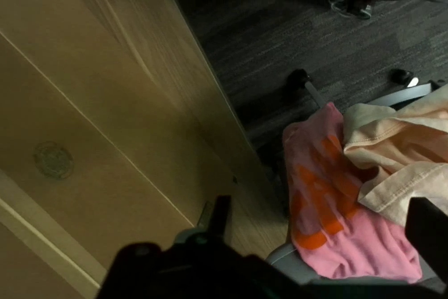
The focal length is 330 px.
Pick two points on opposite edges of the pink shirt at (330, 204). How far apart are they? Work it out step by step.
Physical size ≈ 22.9 cm
Endpoints: (287, 126), (370, 276)
Size in the image = √((370 - 287)² + (276 - 126)²) = 171 px
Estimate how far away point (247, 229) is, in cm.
76.2
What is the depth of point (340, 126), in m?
0.444
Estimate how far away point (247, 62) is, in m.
1.346
